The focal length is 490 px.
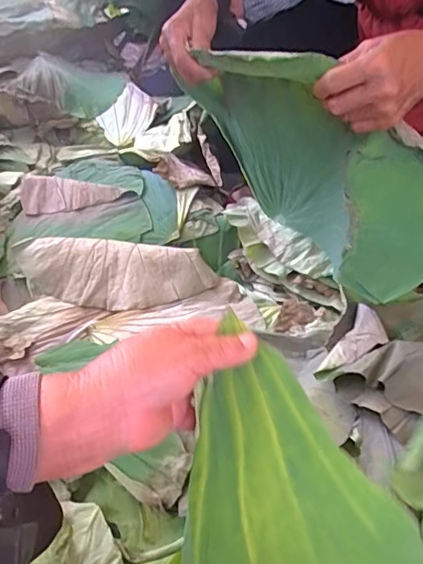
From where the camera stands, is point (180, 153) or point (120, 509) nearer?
point (120, 509)

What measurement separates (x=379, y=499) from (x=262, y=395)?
0.349 ft

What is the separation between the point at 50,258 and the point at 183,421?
0.607 metres

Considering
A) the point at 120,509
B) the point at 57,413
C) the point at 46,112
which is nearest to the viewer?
the point at 57,413

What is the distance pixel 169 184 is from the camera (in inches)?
38.20

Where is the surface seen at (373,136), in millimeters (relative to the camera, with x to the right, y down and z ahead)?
(172, -155, 521)

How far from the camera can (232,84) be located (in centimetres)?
67.2

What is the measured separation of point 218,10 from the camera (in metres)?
0.681

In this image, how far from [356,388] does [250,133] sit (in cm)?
38.2

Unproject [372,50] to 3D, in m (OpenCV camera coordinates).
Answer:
(0.155, -0.222, 0.473)

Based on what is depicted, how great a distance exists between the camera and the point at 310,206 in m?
0.676

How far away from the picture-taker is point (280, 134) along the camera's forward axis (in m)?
0.658

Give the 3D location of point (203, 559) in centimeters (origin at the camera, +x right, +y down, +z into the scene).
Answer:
(-0.5, 18.5, 31.8)

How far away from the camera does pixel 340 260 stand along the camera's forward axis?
1.906 feet

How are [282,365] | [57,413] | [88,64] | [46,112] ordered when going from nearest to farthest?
[57,413]
[282,365]
[46,112]
[88,64]

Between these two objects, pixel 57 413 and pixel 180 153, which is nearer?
pixel 57 413

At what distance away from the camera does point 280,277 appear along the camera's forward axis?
2.724 feet

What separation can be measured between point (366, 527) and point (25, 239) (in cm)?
79.0

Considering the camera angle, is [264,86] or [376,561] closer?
[376,561]

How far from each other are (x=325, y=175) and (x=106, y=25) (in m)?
1.057

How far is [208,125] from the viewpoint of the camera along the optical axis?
102.5cm

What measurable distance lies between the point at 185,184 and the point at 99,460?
29.96 inches

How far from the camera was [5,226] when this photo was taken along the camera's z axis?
3.368ft
